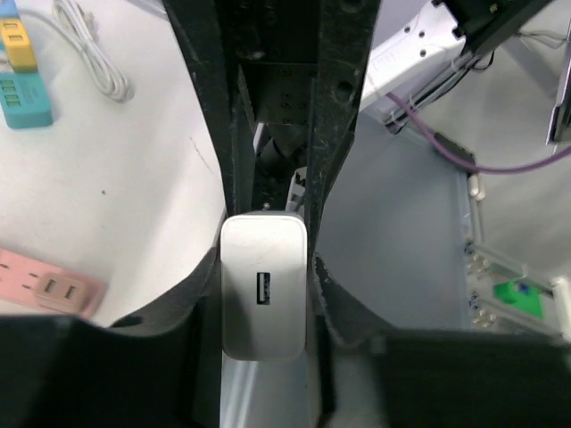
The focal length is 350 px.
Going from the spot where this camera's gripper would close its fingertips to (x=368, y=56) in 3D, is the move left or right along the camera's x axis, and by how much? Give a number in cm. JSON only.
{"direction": "right", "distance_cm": 3.7}

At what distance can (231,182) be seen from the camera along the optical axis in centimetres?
16.0

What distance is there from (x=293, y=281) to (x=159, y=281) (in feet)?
1.165

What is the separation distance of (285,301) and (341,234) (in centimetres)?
48.8

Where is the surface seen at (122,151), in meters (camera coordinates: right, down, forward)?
(-0.225, -0.091, 0.484)

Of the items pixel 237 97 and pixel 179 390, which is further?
pixel 237 97

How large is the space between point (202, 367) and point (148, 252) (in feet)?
1.268

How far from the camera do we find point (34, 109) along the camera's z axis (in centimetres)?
42.1

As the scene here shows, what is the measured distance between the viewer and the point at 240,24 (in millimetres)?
144

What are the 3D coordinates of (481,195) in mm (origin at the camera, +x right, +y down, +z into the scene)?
(476, -50, 836)

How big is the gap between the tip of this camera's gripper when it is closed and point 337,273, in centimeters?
43.4

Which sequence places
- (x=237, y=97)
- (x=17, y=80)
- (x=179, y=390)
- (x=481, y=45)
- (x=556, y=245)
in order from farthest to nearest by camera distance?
(x=556, y=245)
(x=17, y=80)
(x=481, y=45)
(x=237, y=97)
(x=179, y=390)

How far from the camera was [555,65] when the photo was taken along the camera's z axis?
1.971ft

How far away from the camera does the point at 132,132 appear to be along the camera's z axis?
0.502 m

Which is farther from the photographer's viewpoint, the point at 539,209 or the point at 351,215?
the point at 539,209

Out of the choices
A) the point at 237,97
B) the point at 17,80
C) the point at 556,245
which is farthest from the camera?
the point at 556,245

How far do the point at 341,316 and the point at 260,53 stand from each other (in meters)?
0.126

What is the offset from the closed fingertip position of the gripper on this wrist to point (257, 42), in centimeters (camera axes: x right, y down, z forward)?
(-0.6, -9.4, 0.2)

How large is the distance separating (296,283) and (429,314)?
1.904 feet

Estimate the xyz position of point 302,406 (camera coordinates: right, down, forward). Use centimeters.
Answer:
(2.3, 24.9, 45.4)

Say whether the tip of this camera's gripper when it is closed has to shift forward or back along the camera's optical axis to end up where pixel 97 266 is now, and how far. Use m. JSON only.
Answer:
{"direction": "forward", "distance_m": 0.263}

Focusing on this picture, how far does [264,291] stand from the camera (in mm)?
126

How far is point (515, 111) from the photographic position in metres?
0.838

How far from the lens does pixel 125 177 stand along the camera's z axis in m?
0.470

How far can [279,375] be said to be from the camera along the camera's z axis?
17.98 inches

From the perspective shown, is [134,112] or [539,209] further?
[539,209]

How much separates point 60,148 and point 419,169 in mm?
687
